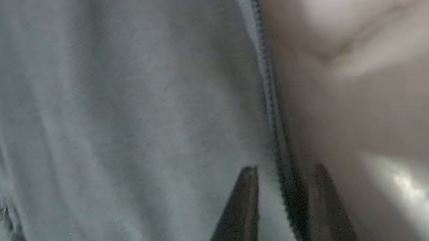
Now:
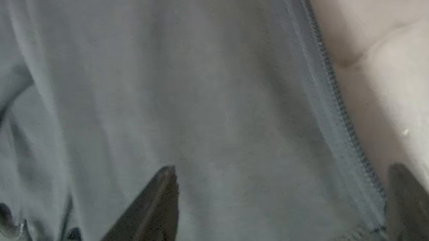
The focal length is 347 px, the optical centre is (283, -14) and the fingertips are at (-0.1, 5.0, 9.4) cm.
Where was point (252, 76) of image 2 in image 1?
[205, 69]
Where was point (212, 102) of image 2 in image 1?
[160, 101]
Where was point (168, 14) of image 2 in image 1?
out of view
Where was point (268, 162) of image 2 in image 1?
[225, 177]
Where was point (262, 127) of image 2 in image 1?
[218, 134]
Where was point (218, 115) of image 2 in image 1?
[168, 116]
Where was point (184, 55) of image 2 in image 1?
[127, 41]
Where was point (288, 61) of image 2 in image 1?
[250, 52]
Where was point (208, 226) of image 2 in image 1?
out of view
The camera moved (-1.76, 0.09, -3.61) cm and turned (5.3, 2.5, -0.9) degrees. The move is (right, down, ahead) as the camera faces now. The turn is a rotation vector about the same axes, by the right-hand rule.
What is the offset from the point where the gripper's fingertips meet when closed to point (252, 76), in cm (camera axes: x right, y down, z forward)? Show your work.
Same point in image 1: (205, 69)
Lens distortion: small
Corrected for the turn = (205, 69) rotated by (-5.3, -2.5, 0.9) degrees = (185, 104)
Disparity in x = 185 - 252 = -67 px
Pixels from centre = 185 - 283 = -98 px
Depth = (focal length * move right - pixels from centre * move ahead) / disparity = (347 * (-1.76) - (-98) * (-3.61)) / (-67) = (-610.72 - 353.78) / (-67) = -964.5 / (-67) = 14.4 cm
Right of the camera: about -1.3 cm
Down from the camera: about 3.5 cm
Offset = (right, down, depth) - fingertips = (-1.3, 3.5, 14.4) - (-0.1, 5.0, 9.4) = (-1.2, -1.5, 5.0) cm
Is that point where the fingertips would close? no
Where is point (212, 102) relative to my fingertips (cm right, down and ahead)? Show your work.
Same point in image 1: (160, 101)
Lens distortion: small
Corrected for the turn = (160, 101) rotated by (-5.3, -2.5, 0.9) degrees = (136, 138)
Disparity in x = 136 - 212 = -76 px
Pixels from centre = 136 - 283 = -147 px
Depth = (focal length * move right - pixels from centre * move ahead) / disparity = (347 * (-1.76) - (-147) * (-3.61)) / (-76) = (-610.72 - 530.67) / (-76) = -1141.39 / (-76) = 15.0 cm
Right of the camera: about -3.1 cm
Down from the camera: about 4.7 cm
Offset = (right, down, depth) - fingertips = (-3.1, 4.7, 15.0) - (-0.1, 5.0, 9.4) = (-3.0, -0.3, 5.6) cm
Is that point where the fingertips would close? no
